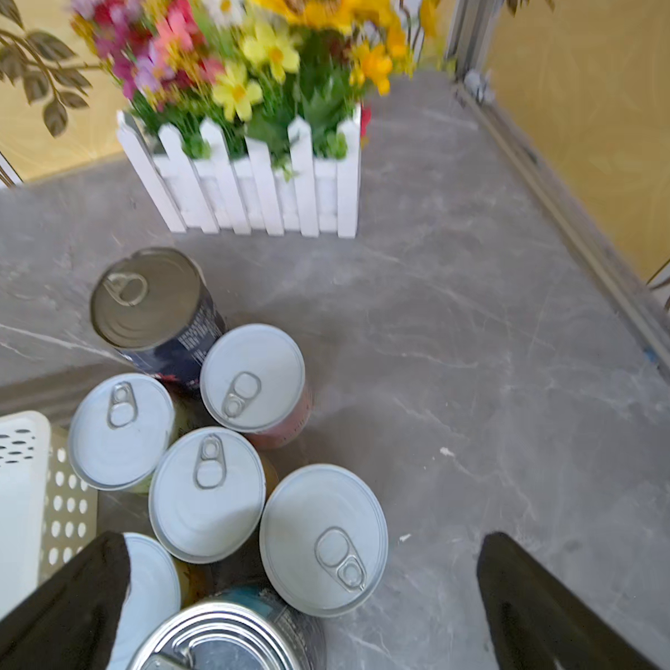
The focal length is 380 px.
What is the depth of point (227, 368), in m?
0.27
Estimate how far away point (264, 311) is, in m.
0.36
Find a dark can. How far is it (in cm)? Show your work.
Pixel: (156, 317)
Edge pixels: (100, 280), (217, 339)
Span in pixels = sqrt((217 - 100)^2 + (339 - 280)^2) = 131 px
Real span: about 8.6 cm
Depth = focal length * real span / span in pixels = 380 * 8.6 / 131 = 24.9 cm
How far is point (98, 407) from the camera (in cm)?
26.8
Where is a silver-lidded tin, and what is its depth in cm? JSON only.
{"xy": [242, 631], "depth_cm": 16.6}
